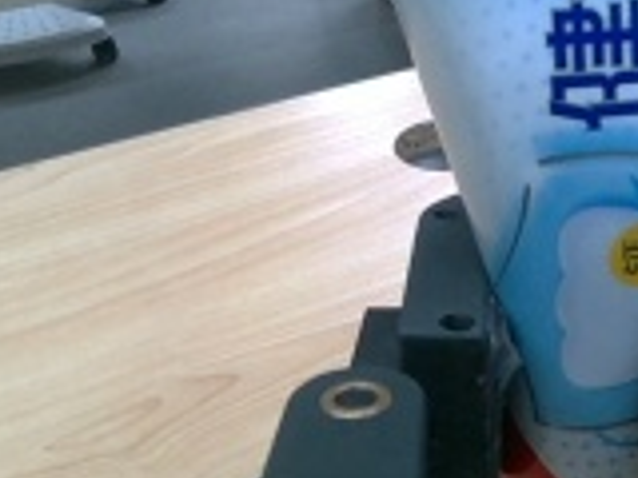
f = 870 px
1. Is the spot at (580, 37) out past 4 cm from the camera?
Yes
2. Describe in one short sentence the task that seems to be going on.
A gripper seems to be grasping or handling a printed container or package above a table.
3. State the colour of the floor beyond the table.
Dark grey
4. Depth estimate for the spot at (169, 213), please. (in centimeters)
The camera is 39.9 cm from the spot at (169, 213).
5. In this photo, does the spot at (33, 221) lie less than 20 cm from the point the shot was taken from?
No
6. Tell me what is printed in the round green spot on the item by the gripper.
The round spot is yellow, not green; it has small dark characters, only partly visible.
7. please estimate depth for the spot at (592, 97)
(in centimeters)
Approximately 7.6 cm.
